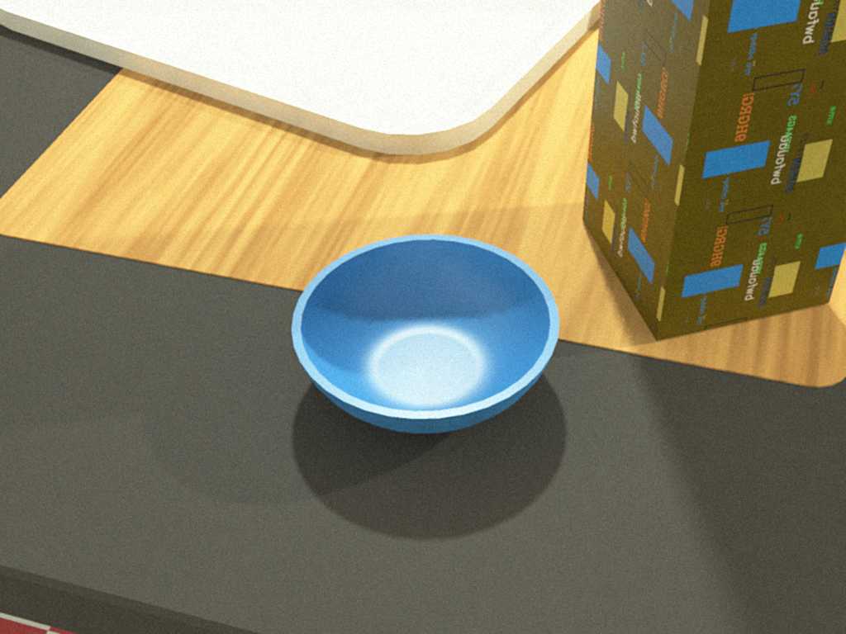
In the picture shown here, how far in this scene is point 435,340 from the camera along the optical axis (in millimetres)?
405

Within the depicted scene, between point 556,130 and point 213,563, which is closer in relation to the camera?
point 213,563

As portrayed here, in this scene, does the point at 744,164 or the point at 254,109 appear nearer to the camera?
the point at 744,164

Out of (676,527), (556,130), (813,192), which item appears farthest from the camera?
(556,130)

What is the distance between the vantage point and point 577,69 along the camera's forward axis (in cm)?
54.3

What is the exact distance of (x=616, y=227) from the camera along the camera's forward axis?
1.382ft

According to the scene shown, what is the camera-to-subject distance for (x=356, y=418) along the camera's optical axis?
38.5cm

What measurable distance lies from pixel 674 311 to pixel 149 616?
0.666 feet

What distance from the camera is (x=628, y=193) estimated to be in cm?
40.3

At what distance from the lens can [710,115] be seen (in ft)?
1.123

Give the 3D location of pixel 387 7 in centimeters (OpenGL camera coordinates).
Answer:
(-1.8, 16.2, -58.8)

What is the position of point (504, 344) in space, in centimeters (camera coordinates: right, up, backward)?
(2.9, -1.0, -39.8)

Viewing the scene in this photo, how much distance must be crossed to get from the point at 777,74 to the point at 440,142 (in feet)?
0.604

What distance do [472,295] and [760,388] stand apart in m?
0.106

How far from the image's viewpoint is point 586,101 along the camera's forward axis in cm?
52.3

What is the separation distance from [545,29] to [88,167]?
0.768 feet

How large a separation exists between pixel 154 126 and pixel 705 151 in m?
0.272

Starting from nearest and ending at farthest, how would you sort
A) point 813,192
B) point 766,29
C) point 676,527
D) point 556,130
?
point 766,29, point 676,527, point 813,192, point 556,130

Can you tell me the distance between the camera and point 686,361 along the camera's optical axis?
399mm

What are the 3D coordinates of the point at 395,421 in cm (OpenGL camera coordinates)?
(-0.9, -3.2, -35.0)

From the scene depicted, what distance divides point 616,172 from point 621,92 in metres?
0.032

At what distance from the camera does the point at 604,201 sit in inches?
16.86

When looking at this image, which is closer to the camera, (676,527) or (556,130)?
(676,527)
